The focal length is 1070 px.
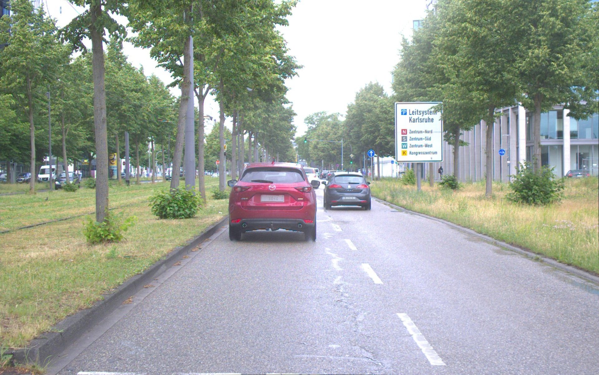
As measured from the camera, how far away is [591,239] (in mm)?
19787

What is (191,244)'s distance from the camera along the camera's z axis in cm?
1877

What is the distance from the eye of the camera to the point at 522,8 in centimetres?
3762

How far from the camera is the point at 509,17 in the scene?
131 ft

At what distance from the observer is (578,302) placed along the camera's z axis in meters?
12.5

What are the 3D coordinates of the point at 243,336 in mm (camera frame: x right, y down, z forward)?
(-486, 1364, 9603)

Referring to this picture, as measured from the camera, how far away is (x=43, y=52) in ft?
182

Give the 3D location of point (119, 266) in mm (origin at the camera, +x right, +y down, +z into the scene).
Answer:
(-2368, 1095, 14258)

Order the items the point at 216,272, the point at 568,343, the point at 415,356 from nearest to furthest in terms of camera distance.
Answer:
the point at 415,356 < the point at 568,343 < the point at 216,272

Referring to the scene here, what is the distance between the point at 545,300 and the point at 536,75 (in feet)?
90.9

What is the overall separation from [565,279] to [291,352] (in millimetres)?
7397

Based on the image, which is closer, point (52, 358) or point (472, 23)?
point (52, 358)

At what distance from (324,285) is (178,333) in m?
4.80

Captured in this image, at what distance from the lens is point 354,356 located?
28.5 feet

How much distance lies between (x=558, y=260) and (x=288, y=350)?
389 inches

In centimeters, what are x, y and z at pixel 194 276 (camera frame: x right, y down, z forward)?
(-144, 128, 1488)

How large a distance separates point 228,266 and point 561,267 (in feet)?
18.5

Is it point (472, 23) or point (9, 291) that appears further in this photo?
point (472, 23)

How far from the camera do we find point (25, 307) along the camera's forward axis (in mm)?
9869

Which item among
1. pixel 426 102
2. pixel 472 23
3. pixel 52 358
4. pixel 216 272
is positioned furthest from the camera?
pixel 426 102

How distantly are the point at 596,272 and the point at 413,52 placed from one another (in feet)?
144

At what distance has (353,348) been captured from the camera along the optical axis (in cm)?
913

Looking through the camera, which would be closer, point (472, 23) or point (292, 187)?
point (292, 187)
